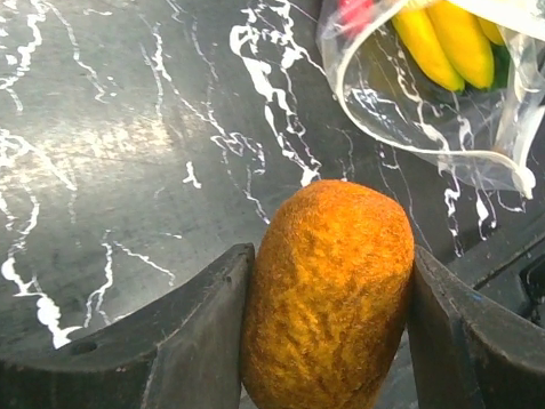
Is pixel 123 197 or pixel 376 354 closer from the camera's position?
pixel 376 354

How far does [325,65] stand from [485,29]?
0.127 meters

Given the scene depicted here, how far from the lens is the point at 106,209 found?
0.270 m

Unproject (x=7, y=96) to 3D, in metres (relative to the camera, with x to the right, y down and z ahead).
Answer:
(-0.127, -0.053, 0.255)

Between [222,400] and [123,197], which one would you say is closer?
[222,400]

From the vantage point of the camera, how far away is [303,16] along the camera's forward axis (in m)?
0.354

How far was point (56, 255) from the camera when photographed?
25.6cm

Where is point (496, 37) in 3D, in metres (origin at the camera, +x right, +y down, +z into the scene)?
(0.166, -0.124, 0.345)

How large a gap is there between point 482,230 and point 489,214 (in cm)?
1.9

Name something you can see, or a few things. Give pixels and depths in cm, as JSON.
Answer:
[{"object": "zip-top bag", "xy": [454, 134], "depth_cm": 42.0}, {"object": "yellow banana", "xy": [442, 31], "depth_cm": 36.3}]

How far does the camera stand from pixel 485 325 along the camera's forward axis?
81mm

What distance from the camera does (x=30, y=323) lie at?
0.809 ft

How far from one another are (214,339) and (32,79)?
21.4cm

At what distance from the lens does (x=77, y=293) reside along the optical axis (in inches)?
10.16

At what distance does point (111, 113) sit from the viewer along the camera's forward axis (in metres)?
0.278

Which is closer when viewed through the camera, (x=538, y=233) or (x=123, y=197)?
(x=123, y=197)

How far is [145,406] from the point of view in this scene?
65mm

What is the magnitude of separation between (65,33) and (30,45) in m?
0.019
